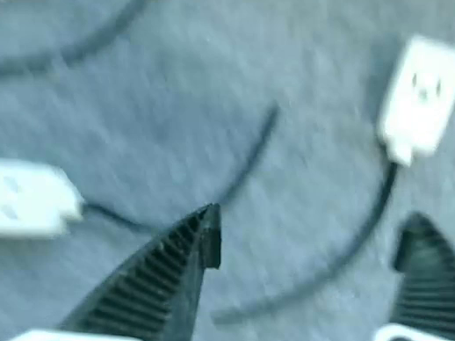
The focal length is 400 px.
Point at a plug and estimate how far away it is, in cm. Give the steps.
Location: (419, 103)
Endpoints: (388, 91), (451, 113)
Size in the image = √((451 − 388)² + (113 − 91)²) = 67 px
Real size ≈ 3.0 cm
Depth = focal length × real size ÷ size in the image = 400 × 3.0 ÷ 67 = 17.9 cm
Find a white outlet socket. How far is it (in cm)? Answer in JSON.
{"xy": [12, 198], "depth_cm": 17.7}
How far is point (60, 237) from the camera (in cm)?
18.9
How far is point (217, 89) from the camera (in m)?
0.207
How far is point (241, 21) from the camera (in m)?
0.215
